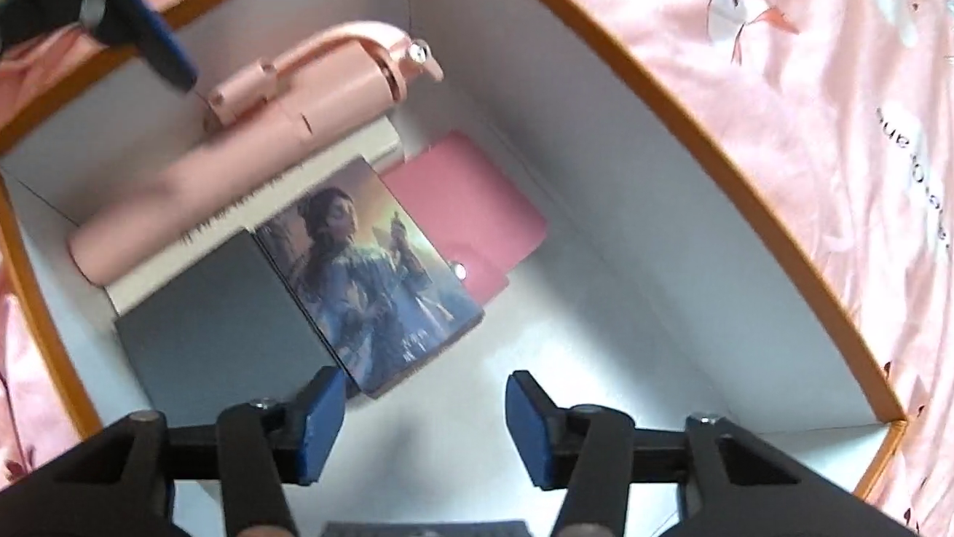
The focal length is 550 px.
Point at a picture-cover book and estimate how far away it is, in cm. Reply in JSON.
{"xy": [379, 272], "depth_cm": 22.3}
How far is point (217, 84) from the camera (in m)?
0.219
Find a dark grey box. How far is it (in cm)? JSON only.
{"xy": [217, 331], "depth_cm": 20.4}
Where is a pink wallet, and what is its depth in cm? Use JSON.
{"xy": [472, 215], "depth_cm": 25.5}
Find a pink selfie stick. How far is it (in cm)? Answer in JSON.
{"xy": [290, 125], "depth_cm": 22.5}
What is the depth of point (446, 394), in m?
0.242
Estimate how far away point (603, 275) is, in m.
0.265
